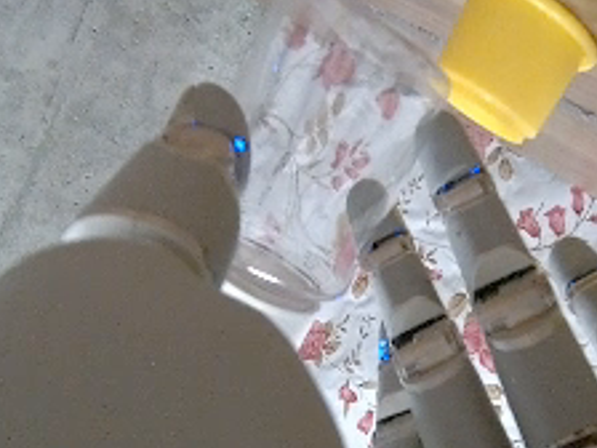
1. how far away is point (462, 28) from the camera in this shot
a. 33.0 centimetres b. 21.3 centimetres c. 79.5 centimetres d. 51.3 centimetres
b
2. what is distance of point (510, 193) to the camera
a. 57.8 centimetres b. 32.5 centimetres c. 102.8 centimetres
a
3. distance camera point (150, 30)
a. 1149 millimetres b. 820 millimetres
b
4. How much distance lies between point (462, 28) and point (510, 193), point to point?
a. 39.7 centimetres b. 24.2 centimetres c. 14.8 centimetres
a
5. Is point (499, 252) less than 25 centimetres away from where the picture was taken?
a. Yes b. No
a
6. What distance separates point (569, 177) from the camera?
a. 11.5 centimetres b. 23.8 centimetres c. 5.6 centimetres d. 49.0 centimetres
d
